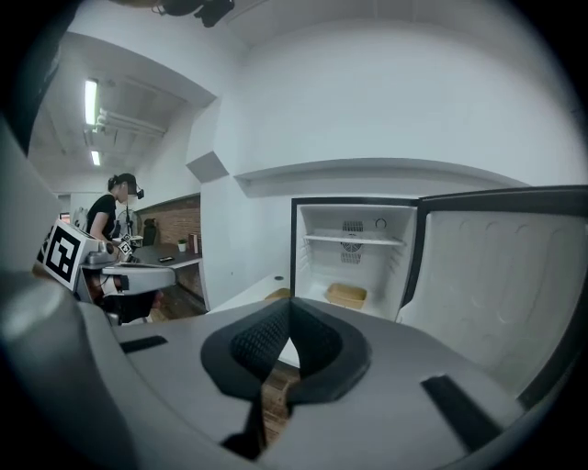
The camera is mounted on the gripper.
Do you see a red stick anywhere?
No.
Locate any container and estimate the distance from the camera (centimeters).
(345,295), 56.3 cm
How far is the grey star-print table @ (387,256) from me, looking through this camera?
No grey star-print table in view.
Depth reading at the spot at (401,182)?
~65.7 cm.
